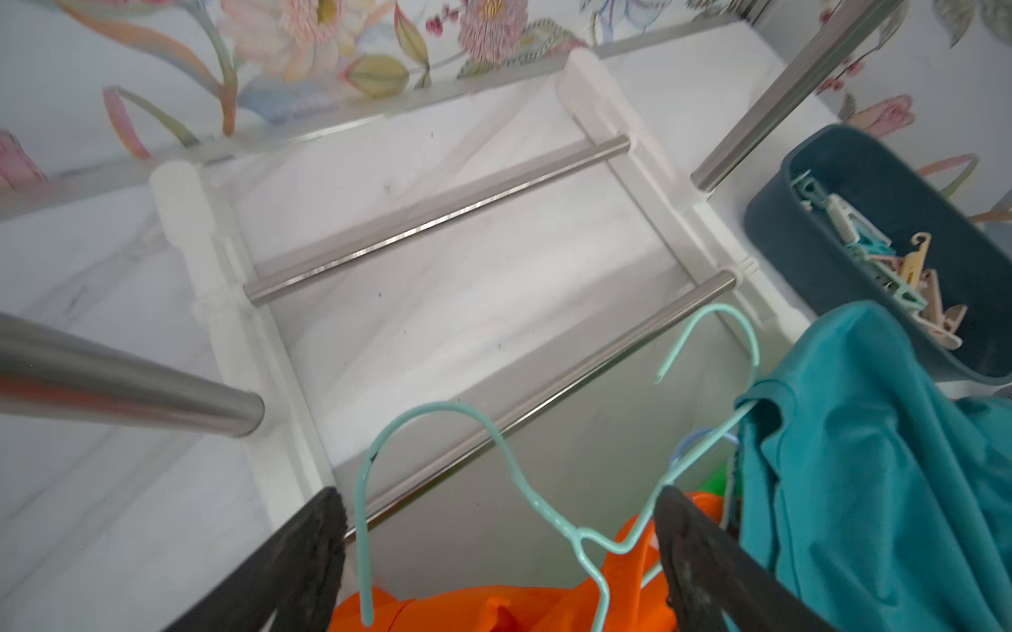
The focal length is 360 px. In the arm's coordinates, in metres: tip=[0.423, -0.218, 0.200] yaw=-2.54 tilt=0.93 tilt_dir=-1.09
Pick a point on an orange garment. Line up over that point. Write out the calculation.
Orange garment: at (490, 609)
Spot straight below the gripper: (461, 499)
Error right in the image ≈ 0.006 m
Error up in the image ≈ -0.036 m
Image right, in the arm's axes = (cos(yaw), sin(yaw)) = (cos(-2.54), sin(-2.54)) = (-0.824, -0.566)
Image up, in the arm's axes = (-sin(yaw), cos(yaw)) = (0.566, -0.824)
Move = error right · image right + error up · image up = 0.006 · (-0.824, -0.566) + (-0.036) · (0.566, -0.824) = (-0.025, 0.026) m
Goal = tip + move = (0.423, -0.218) + (-0.025, 0.026) = (0.398, -0.192) m
Length of the move = √((-0.025)² + 0.026²) = 0.036 m
Lined up before moving (within 0.02 m)? 0.036 ≥ 0.02, so no
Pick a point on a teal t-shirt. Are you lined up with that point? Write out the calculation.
Teal t-shirt: at (876, 466)
Spot straight below the gripper: (461, 499)
Error right in the image ≈ 0.191 m
Error up in the image ≈ 0.013 m
Image right, in the arm's axes = (cos(yaw), sin(yaw)) = (cos(-2.54), sin(-2.54)) = (-0.824, -0.566)
Image up, in the arm's axes = (-sin(yaw), cos(yaw)) = (0.566, -0.824)
Move = error right · image right + error up · image up = 0.191 · (-0.824, -0.566) + 0.013 · (0.566, -0.824) = (-0.150, -0.119) m
Goal = tip + move = (0.423, -0.218) + (-0.150, -0.119) = (0.273, -0.337) m
Length of the move = √((-0.150)² + (-0.119)²) = 0.191 m
Lined up (within 0.02 m)? 0.191 ≥ 0.02, so no
